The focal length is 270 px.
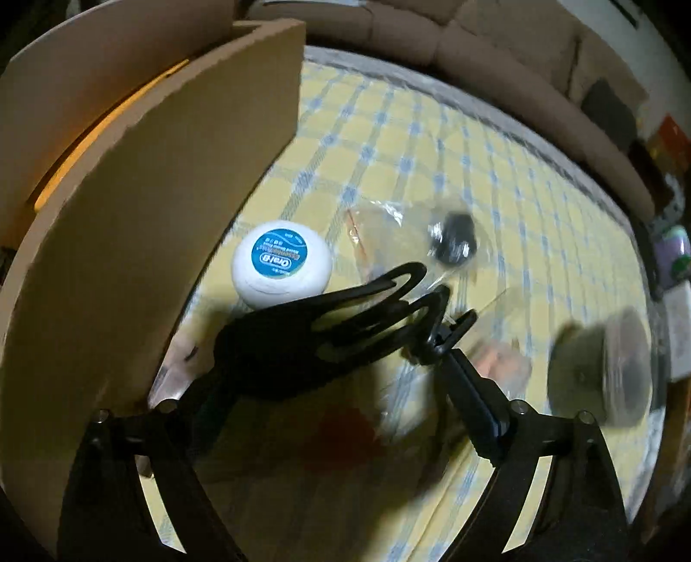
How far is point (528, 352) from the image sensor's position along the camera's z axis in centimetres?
14.0

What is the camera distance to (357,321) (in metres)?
0.114

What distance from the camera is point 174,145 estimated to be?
65 millimetres

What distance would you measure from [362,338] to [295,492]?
81mm

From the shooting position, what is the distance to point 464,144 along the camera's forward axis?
0.211 metres

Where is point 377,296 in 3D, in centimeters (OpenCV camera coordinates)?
(1.7, 0.9, 13.3)

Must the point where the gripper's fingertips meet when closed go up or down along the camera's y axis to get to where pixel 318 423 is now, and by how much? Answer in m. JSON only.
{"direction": "down", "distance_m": 0.030}

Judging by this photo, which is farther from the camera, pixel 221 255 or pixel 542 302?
pixel 542 302

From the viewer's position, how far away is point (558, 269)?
0.175 metres

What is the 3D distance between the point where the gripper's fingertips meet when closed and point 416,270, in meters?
0.058

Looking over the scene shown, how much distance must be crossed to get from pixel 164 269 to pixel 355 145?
0.505 ft

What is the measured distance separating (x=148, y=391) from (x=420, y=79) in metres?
0.405

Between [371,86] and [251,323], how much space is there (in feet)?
0.861

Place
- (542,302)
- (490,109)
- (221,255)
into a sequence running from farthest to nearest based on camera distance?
(490,109)
(542,302)
(221,255)

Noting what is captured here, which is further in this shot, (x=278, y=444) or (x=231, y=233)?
(x=231, y=233)

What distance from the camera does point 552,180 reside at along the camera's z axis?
233mm

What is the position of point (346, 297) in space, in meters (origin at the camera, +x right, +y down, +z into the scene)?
(0.002, 0.008, 0.119)

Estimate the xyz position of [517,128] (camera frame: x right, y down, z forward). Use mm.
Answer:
(247, -213, 272)

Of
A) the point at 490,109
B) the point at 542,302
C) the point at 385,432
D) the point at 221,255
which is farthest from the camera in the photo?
the point at 490,109

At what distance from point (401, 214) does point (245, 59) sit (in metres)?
0.123

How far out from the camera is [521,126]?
0.279 metres

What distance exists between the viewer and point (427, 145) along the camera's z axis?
19.6 cm

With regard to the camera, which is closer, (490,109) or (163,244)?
(163,244)

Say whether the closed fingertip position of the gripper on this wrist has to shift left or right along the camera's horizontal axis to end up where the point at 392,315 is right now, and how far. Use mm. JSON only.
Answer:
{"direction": "right", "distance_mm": 22}

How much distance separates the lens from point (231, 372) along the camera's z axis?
84 mm

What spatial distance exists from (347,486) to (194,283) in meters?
0.122

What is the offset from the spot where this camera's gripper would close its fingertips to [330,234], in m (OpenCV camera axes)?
(-0.007, -0.059, 0.014)
